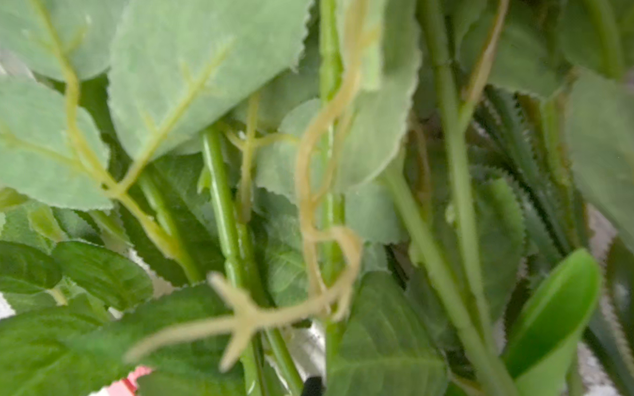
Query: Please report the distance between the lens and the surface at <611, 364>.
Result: Around 10.2 centimeters.
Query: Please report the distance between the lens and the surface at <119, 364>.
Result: Around 9.0 centimeters.
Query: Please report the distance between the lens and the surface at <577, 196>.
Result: Around 10.3 centimeters.
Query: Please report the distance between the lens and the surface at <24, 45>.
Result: Around 7.7 centimeters.
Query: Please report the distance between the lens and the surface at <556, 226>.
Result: Around 10.4 centimeters.
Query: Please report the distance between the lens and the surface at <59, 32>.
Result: Around 7.5 centimeters.
